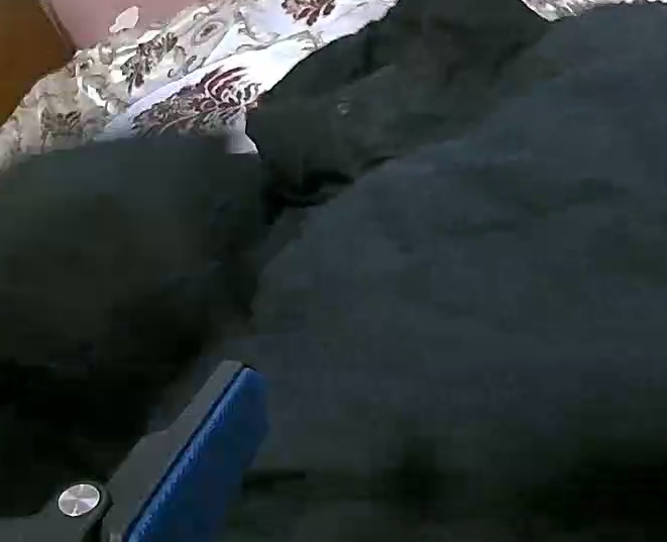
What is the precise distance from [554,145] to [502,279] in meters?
0.07

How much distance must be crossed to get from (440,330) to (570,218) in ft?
0.22

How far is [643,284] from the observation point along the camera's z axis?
0.630 ft

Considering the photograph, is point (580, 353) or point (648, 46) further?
point (648, 46)

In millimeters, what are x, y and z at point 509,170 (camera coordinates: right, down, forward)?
(73, -42, 251)

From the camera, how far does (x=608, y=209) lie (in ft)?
0.71

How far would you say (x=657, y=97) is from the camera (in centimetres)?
24.0

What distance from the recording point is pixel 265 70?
655 millimetres

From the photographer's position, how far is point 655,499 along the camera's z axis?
148 millimetres

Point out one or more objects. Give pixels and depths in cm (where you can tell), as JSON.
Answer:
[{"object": "sleeve", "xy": [96, 262]}, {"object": "black jacket", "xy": [560, 242], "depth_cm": 22.0}]

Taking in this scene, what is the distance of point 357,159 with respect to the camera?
414 mm

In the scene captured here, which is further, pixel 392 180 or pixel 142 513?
pixel 392 180

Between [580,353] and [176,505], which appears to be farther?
[580,353]

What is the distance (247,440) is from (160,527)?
37 millimetres

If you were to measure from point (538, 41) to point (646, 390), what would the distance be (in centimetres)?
24.7

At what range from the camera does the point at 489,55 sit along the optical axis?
35.6cm

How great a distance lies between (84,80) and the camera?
1298 mm

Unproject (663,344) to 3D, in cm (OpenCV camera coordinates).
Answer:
(9.9, 2.5, 17.0)
